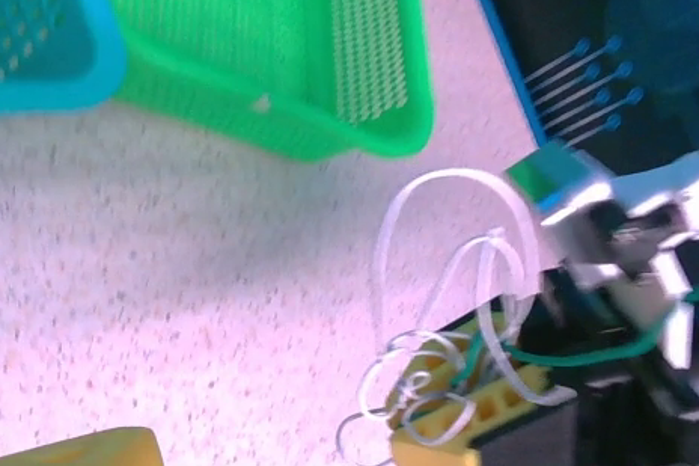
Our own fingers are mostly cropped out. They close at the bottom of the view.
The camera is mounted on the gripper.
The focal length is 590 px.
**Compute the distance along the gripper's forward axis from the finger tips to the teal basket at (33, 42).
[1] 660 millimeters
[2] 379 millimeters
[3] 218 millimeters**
3

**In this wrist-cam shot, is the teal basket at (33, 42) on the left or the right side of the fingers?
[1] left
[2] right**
1

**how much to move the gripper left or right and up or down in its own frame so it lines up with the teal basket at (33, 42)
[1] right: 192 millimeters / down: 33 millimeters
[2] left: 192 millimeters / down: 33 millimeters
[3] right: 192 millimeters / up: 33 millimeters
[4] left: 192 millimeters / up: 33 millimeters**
4

